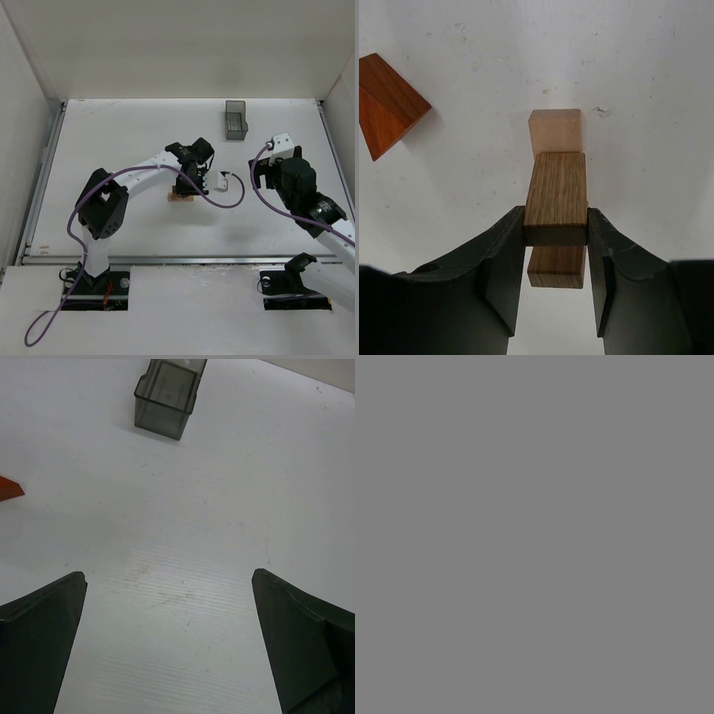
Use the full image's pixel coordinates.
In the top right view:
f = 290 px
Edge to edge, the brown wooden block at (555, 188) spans 1.1 inches.
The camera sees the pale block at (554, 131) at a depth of 6.7 inches.
